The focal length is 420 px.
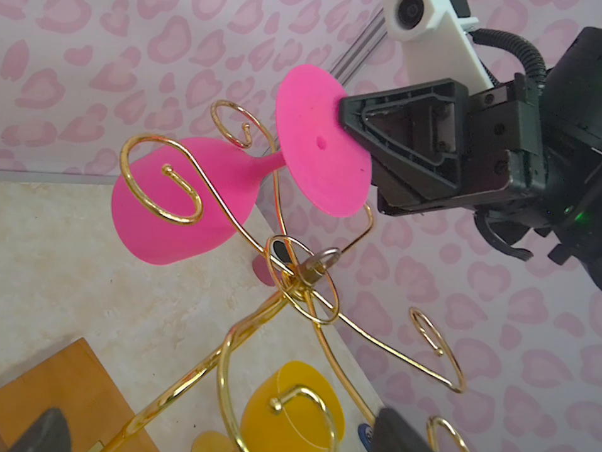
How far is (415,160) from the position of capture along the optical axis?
255 mm

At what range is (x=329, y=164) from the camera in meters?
0.222

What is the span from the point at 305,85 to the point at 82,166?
21.89 inches

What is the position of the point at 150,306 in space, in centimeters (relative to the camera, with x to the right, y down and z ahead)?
(-21.3, 10.5, 57.2)

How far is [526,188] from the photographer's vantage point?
0.253 metres

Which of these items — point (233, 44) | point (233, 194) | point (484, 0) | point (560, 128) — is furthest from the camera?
point (484, 0)

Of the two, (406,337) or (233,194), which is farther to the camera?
(406,337)

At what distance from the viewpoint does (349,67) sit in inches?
34.43

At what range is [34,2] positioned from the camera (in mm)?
408

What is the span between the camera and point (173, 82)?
0.633m

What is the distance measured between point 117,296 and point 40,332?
0.380ft

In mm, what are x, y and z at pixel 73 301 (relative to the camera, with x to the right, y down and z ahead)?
(-284, 89, 489)

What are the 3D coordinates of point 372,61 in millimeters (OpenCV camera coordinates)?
(136, -311, 872)

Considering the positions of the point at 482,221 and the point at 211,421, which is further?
the point at 211,421

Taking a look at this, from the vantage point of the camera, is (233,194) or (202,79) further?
(202,79)

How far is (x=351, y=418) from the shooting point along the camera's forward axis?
0.738 m

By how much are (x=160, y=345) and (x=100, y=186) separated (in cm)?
26.7

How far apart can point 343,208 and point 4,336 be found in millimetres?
401

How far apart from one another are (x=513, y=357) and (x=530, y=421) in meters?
0.092

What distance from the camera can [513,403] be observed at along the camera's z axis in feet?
2.606

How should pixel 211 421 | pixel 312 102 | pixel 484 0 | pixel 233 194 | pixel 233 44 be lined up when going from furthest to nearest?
pixel 484 0 → pixel 233 44 → pixel 211 421 → pixel 233 194 → pixel 312 102

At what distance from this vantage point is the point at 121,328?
1.696ft

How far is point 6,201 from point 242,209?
0.420 m
